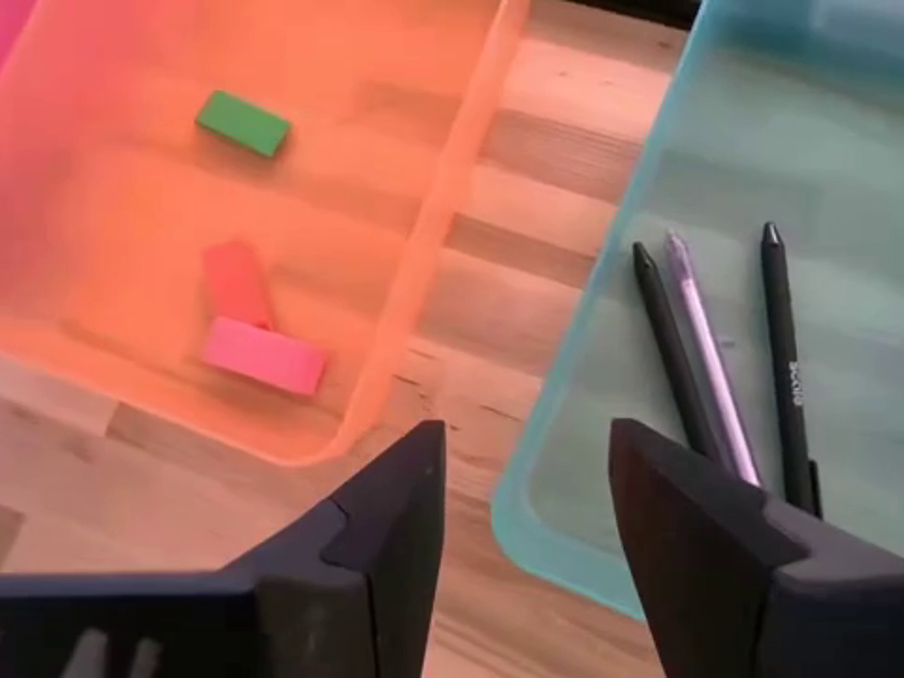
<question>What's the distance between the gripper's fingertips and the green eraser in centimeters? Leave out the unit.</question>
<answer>25.7</answer>
